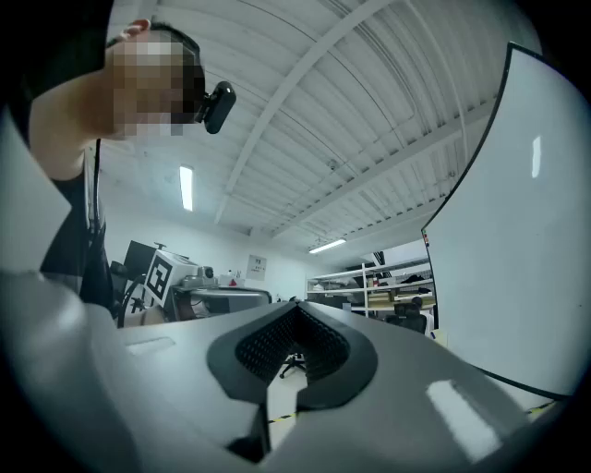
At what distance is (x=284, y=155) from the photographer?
1640 millimetres

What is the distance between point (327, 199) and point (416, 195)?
160.8 centimetres

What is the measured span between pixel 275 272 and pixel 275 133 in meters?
2.92

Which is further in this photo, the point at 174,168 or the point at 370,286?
the point at 370,286

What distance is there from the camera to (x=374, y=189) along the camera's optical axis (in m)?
2.04

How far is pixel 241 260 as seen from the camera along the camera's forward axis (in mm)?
3094

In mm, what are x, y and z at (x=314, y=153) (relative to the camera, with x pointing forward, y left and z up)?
(1599, -205, 1018)

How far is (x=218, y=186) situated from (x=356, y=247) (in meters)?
3.60

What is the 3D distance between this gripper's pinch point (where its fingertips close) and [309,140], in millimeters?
1767

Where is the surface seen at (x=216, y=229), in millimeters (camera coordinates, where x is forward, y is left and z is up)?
(3003, 1904, 133)

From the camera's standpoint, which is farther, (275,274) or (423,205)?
(275,274)

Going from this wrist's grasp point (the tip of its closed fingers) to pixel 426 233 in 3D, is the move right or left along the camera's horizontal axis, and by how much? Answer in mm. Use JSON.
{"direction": "right", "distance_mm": 919}

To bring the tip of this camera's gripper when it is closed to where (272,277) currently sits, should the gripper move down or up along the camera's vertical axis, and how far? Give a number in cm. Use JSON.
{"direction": "down", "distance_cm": 98.2}

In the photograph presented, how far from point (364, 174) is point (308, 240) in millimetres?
2505

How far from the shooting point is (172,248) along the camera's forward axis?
2.30m

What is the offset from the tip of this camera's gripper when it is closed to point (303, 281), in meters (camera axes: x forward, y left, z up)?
(3.771, -0.160, -1.262)

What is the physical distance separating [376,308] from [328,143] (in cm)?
281.1

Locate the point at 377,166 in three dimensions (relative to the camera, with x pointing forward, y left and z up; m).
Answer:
(1.586, -1.037, 0.899)

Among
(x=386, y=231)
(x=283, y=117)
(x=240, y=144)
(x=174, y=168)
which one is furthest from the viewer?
(x=386, y=231)

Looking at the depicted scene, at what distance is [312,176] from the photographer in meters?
1.95

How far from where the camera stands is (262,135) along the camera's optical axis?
1.40 meters

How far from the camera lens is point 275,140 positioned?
4.796ft

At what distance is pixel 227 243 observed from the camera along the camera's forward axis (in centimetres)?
304.6

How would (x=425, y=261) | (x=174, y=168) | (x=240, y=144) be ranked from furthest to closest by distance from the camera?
(x=425, y=261) → (x=174, y=168) → (x=240, y=144)

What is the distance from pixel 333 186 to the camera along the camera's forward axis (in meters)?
2.08

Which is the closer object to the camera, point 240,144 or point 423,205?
point 240,144

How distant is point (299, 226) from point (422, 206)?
2.64 m
